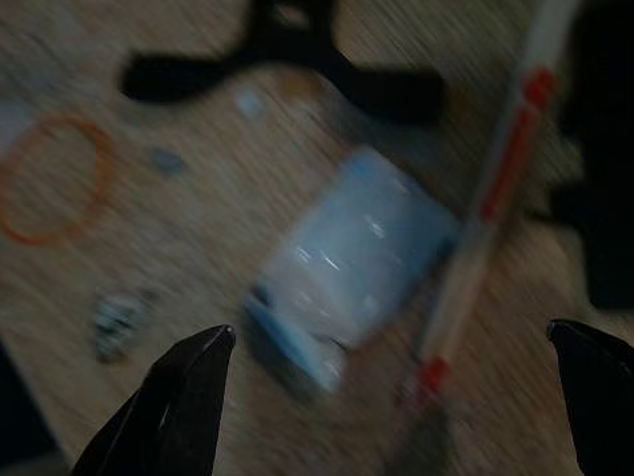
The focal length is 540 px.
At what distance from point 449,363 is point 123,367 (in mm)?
100

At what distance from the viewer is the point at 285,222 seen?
166 mm

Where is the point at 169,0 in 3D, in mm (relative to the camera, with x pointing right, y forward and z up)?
(-50, 189, 80)

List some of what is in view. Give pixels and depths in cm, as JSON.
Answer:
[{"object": "wrapper", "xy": [354, 262], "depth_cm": 15.4}]

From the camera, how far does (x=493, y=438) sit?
0.140m

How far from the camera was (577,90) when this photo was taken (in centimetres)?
14.7

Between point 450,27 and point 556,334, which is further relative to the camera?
point 450,27

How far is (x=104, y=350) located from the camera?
0.563 ft

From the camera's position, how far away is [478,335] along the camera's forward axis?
0.145 m

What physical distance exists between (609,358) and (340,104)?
0.366ft

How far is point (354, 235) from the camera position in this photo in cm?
15.6

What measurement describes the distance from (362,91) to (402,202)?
39 millimetres

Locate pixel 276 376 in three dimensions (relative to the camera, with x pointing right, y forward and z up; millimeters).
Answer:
(-12, 156, -41)

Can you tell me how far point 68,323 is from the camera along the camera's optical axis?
0.578 ft

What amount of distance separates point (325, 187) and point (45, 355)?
0.344ft

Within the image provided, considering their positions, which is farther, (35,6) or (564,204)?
(35,6)

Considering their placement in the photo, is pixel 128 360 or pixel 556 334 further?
pixel 128 360

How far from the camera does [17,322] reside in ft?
0.591
